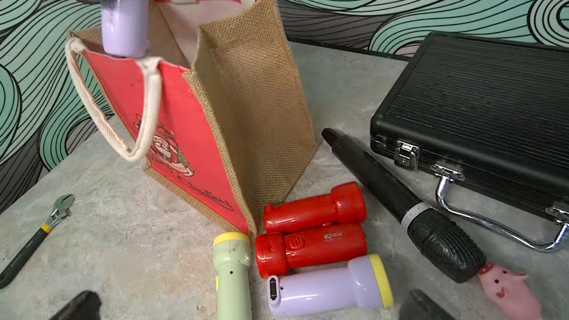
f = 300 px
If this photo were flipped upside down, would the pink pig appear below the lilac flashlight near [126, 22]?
no
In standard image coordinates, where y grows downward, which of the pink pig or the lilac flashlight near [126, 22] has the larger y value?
the pink pig
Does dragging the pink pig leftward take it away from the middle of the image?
no
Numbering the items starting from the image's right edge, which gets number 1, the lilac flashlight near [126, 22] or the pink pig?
the pink pig
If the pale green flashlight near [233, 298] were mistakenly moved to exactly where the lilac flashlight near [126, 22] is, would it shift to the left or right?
left
